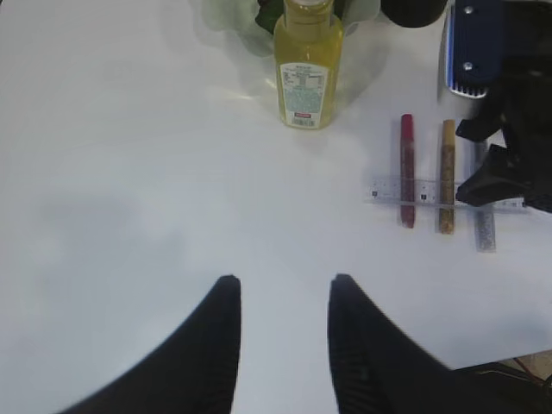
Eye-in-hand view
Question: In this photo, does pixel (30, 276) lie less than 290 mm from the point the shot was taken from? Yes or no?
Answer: No

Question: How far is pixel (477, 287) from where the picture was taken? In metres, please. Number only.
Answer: 0.423

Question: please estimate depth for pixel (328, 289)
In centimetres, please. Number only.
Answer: 43.0

